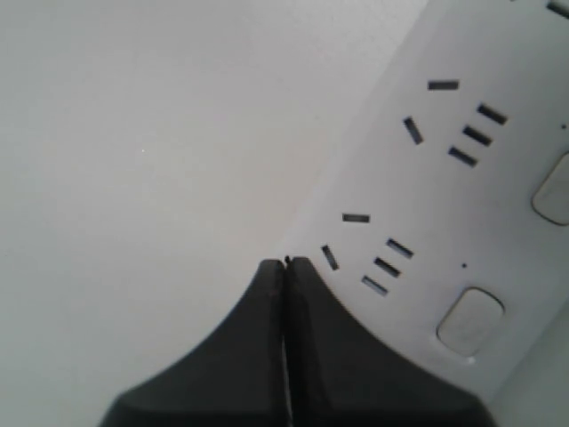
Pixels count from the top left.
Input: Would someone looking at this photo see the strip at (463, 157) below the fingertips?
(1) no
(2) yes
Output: (1) no
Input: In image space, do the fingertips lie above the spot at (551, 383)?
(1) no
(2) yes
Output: (2) yes
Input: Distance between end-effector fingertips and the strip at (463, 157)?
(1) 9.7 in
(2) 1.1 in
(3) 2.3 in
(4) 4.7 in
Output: (3) 2.3 in
